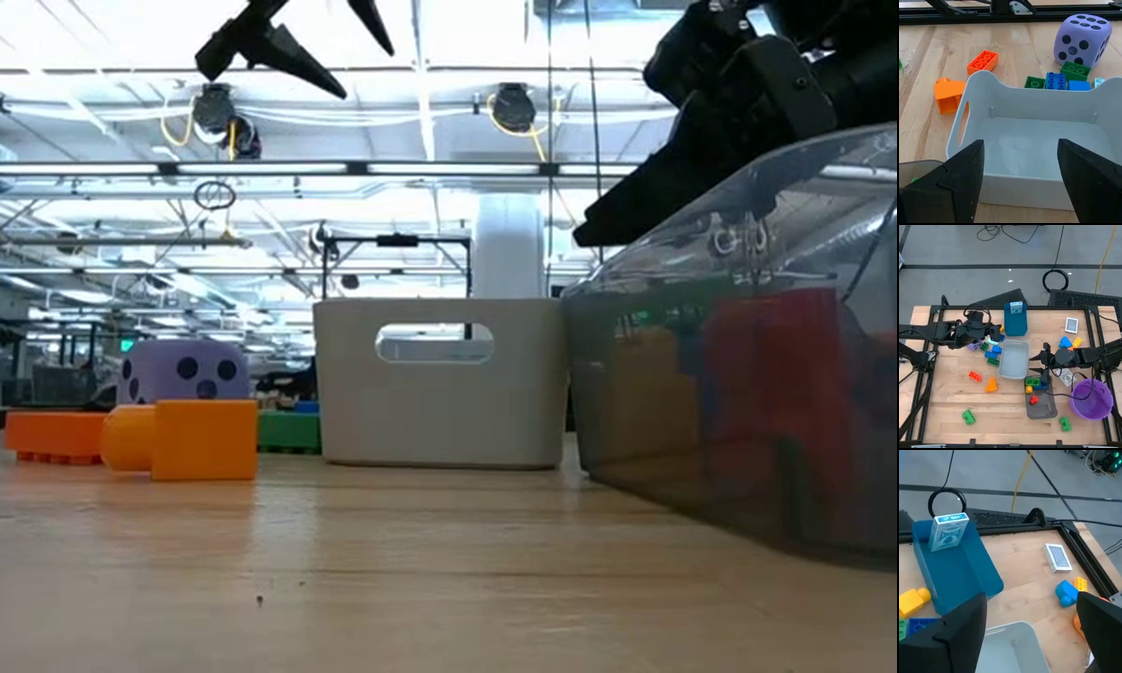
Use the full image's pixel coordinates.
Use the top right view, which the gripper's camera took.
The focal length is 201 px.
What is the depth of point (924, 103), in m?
0.323
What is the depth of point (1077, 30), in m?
0.336
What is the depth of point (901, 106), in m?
0.317
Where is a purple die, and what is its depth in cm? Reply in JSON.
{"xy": [1080, 38], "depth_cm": 34.0}
